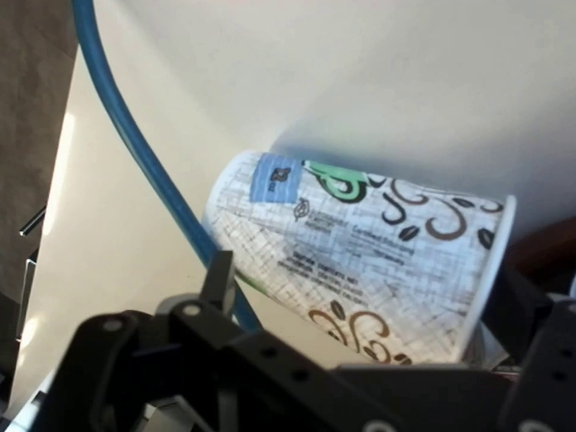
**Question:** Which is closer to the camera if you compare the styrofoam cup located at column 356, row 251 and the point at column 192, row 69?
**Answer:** styrofoam cup located at column 356, row 251

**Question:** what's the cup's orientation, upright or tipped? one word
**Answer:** Tipped

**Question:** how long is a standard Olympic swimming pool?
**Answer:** 50 metres

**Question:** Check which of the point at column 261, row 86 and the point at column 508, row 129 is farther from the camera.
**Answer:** point at column 261, row 86

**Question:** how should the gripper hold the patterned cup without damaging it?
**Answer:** Gently, with light squeeze force

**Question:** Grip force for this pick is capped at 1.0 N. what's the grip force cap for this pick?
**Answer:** The grip force is capped at 1.0 N.

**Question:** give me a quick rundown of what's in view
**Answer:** A patterned disposable cup with brown swirls and coffee bean prints rests on a pale surface. A blue cable or tube runs past it on the left, and black gripper parts fill the bottom of the view. Part of a reddish-brown object shows at the right edge.

